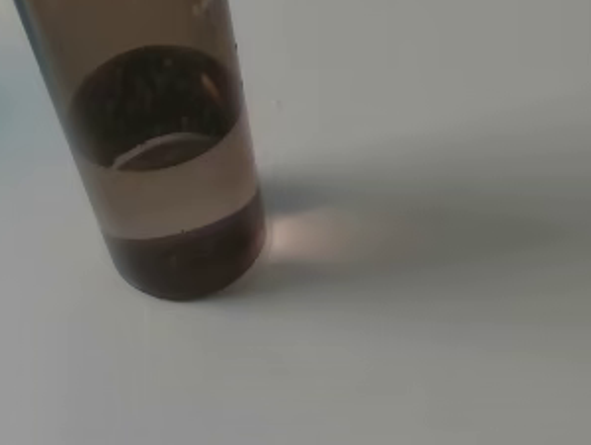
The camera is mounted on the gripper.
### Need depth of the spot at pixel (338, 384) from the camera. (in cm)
42.5 cm

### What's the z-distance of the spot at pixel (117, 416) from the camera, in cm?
42.5 cm

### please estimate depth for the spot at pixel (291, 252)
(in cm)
46.1 cm

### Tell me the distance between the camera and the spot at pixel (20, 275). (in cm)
46.7 cm

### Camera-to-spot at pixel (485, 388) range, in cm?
41.9 cm

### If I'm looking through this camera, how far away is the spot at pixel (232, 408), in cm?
42.3 cm

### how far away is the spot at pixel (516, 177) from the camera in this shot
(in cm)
47.6 cm

